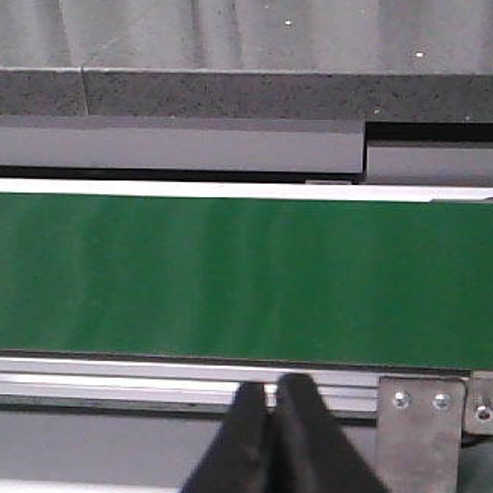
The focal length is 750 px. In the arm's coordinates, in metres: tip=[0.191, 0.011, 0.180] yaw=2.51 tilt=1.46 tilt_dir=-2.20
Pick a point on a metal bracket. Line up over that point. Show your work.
Metal bracket: pixel (419, 408)
Spot straight below the gripper: below the picture
Gap right in the picture ~ 0.055 m
Gap up in the picture ~ 0.144 m
Picture right, in the arm's axes = (cos(yaw), sin(yaw)) = (cos(2.51), sin(2.51)) = (-0.807, 0.590)
Picture up, in the arm's axes = (-sin(yaw), cos(yaw)) = (-0.590, -0.807)
Move = gap right * picture right + gap up * picture up = 0.055 * (-0.807, 0.590) + 0.144 * (-0.590, -0.807) = (-0.129, -0.084) m
Target = tip + move = (0.191, 0.011) + (-0.129, -0.084) = (0.062, -0.073) m
Length of the move = sqrt((-0.129)**2 + (-0.084)**2) = 0.154 m
Already lined up (within 0.02 m)? 0.154 >= 0.02, so no
